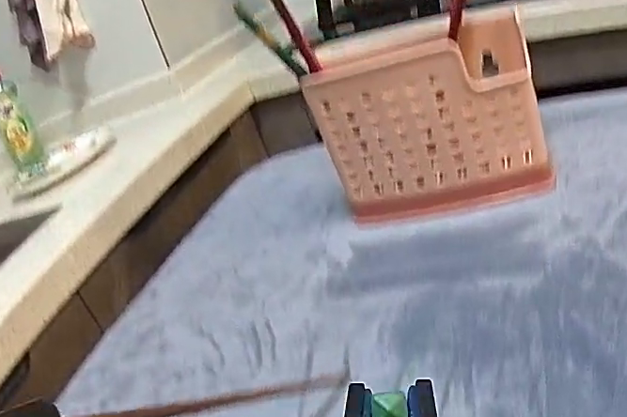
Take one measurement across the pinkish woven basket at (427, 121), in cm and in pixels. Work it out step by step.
Real size ≈ 18.1 cm
Edge pixels: (323, 140), (535, 95)
Size in the image = √((535 - 323)² + (140 - 95)²) = 217 px
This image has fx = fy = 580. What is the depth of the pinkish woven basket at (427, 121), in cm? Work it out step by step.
Depth = focal length × real size / size in the image = 580 × 18.1 / 217 = 48.4 cm
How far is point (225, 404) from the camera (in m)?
0.379
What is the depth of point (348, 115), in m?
0.471
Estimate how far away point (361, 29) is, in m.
0.984
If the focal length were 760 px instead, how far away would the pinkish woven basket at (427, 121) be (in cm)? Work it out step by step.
Depth = focal length × real size / size in the image = 760 × 18.1 / 217 = 63.4 cm
